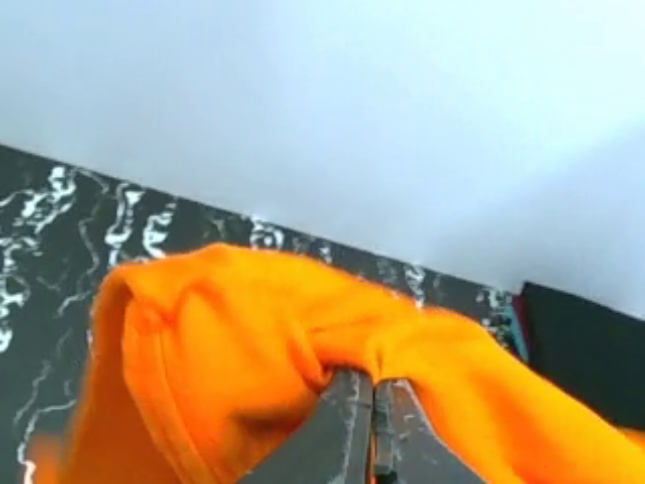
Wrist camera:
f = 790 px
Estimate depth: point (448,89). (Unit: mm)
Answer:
865 mm
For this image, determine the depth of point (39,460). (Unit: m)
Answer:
0.630 m
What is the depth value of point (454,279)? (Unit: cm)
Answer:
107.2 cm
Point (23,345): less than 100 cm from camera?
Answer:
yes
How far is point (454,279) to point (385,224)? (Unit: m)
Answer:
0.141 m
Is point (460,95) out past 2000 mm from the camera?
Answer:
no
